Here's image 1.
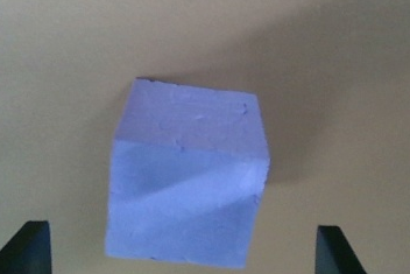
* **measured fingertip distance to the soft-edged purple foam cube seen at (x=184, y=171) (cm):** 3
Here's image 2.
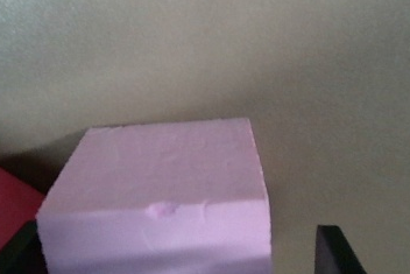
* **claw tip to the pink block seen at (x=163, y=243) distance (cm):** 4
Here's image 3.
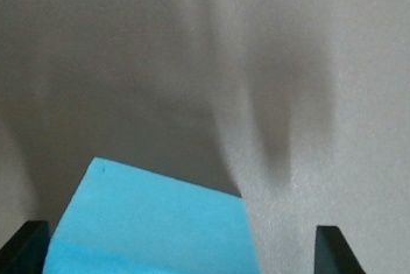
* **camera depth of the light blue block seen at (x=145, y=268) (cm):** 12
